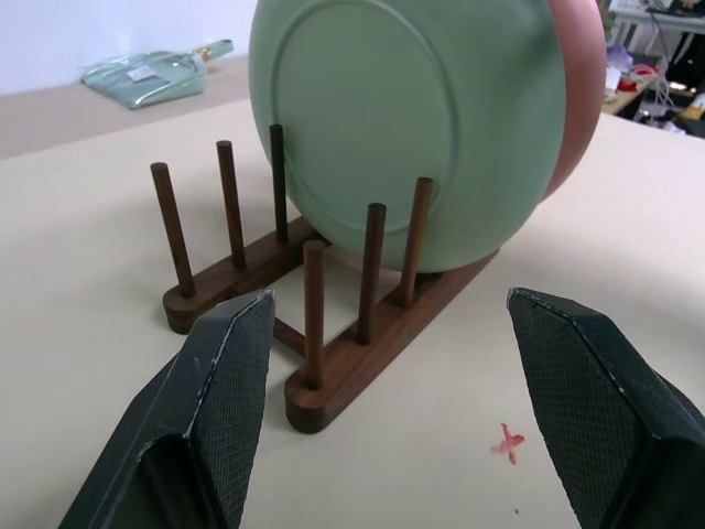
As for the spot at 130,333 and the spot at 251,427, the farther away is the spot at 130,333.
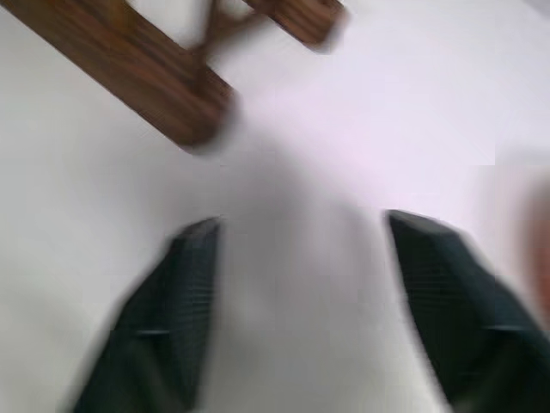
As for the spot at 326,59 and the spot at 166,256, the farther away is the spot at 326,59.
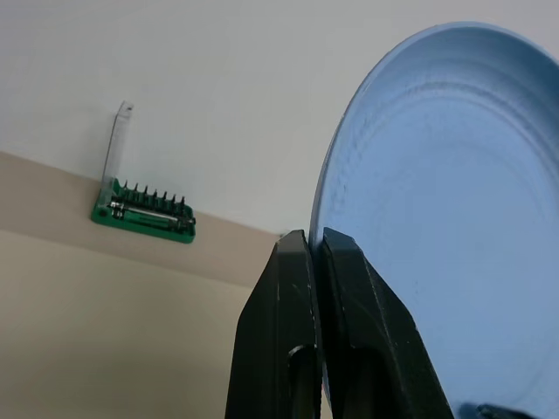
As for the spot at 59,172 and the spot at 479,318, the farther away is the spot at 59,172.
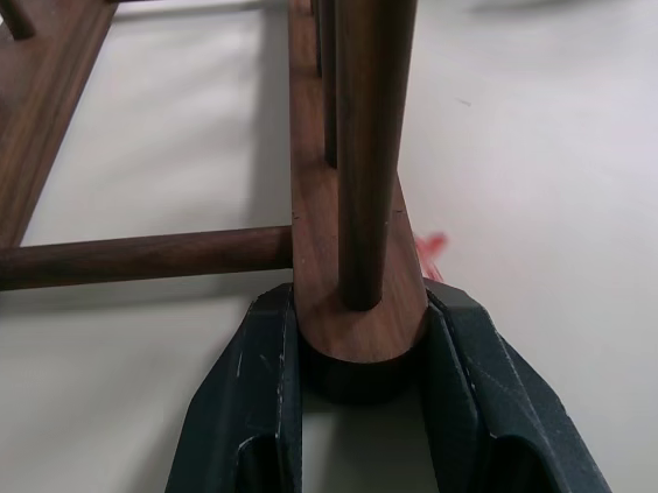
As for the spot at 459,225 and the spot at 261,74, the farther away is the spot at 261,74.
